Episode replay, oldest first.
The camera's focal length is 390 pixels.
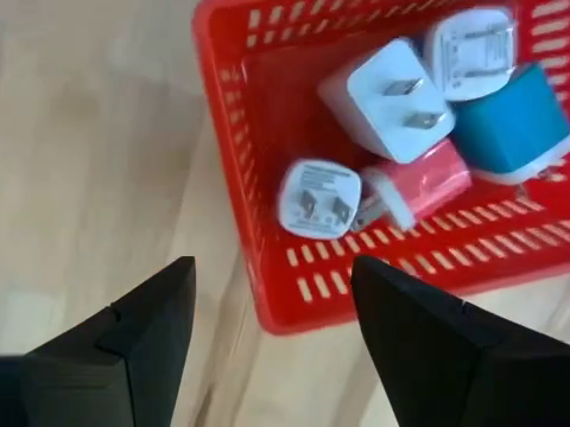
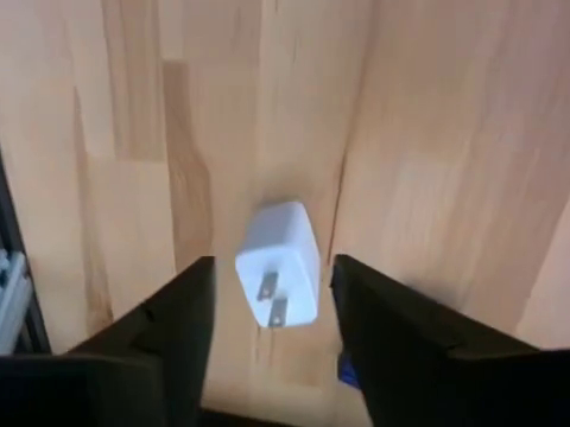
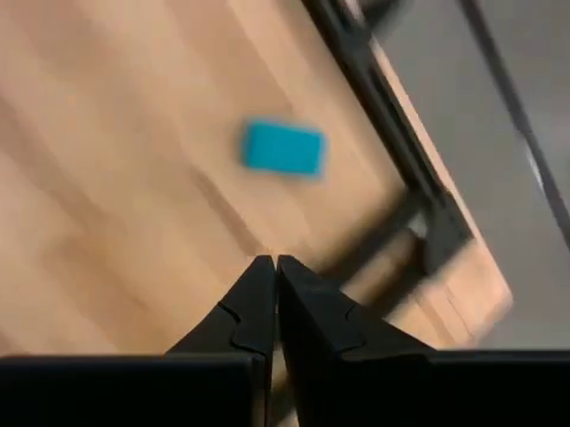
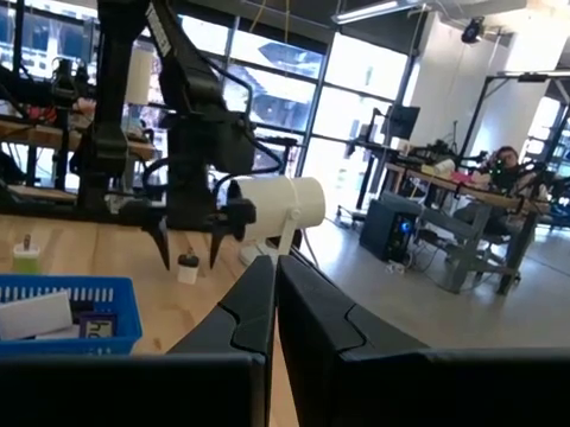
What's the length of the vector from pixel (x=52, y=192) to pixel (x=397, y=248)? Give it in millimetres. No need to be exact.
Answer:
approx. 3075 mm
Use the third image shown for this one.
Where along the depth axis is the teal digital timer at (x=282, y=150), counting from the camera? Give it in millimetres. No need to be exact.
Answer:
approx. 299 mm
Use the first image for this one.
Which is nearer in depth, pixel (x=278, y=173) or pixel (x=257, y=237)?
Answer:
pixel (x=257, y=237)
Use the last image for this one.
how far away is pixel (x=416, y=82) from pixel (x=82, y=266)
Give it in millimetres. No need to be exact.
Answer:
approx. 4408 mm
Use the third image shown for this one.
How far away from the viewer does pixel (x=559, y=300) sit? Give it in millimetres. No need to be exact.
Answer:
approx. 1843 mm
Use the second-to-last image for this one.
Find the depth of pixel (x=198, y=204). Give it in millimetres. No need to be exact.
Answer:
approx. 293 mm
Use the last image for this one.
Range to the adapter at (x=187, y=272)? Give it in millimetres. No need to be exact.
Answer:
approx. 549 mm
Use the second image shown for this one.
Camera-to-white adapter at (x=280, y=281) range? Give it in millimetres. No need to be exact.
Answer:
approx. 160 mm
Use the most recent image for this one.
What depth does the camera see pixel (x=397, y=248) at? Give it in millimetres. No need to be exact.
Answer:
approx. 3450 mm
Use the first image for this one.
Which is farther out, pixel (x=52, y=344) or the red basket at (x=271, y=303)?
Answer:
the red basket at (x=271, y=303)
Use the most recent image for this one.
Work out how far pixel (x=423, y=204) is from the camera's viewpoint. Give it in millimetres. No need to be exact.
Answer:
approx. 3584 mm
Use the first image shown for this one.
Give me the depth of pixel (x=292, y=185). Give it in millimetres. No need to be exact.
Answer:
approx. 152 mm
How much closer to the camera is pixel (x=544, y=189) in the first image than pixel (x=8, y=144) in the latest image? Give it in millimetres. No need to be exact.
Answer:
1242 mm
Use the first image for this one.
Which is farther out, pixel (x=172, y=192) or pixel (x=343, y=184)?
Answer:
pixel (x=172, y=192)
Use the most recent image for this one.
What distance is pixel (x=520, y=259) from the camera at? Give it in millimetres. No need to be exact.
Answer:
approx. 3310 mm
